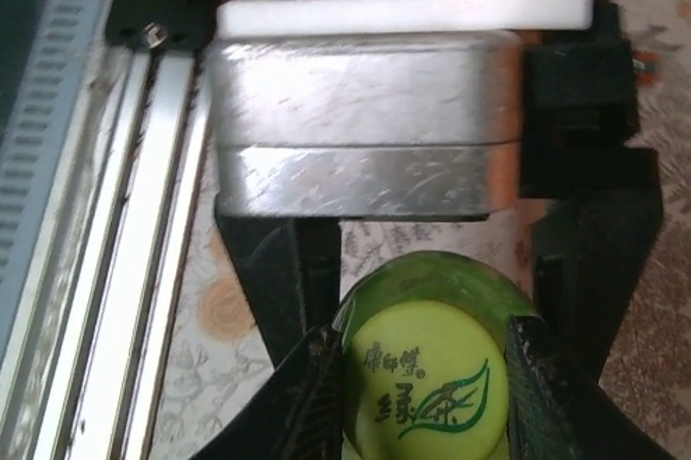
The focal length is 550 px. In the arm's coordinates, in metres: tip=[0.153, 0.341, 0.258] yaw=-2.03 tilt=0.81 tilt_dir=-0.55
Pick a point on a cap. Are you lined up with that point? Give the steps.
Cap: at (423, 392)
Going straight down, the gripper lands at: (421, 348)
Gap right in the image ~ 0.000 m
Gap up in the image ~ -0.007 m
Image right, in the arm's axes = (cos(yaw), sin(yaw)) = (cos(-2.03), sin(-2.03)) = (-0.443, -0.896)
Image up, in the arm's axes = (-sin(yaw), cos(yaw)) = (0.896, -0.443)
Move = gap right * image right + gap up * image up = 0.000 * (-0.443, -0.896) + (-0.007) * (0.896, -0.443) = (-0.006, 0.003) m
Target = tip + move = (0.153, 0.341) + (-0.006, 0.003) = (0.147, 0.344) m
Distance to move = sqrt((-0.006)**2 + 0.003**2) = 0.007 m
Lined up (within 0.02 m)? 0.007 < 0.02, so yes
